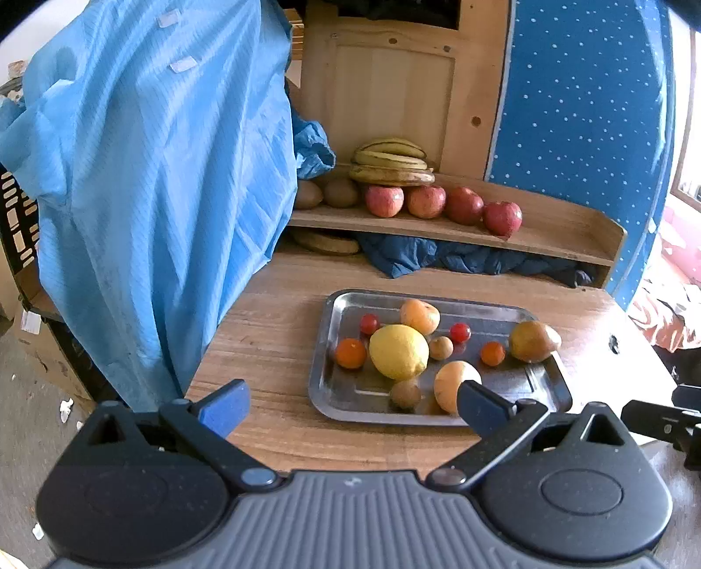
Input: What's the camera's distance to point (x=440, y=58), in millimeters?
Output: 418
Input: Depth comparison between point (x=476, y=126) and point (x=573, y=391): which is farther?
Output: point (x=476, y=126)
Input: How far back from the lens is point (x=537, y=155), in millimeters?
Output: 492
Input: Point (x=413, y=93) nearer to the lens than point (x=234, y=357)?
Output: No.
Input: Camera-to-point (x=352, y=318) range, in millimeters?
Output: 405
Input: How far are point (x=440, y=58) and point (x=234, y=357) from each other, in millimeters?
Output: 553
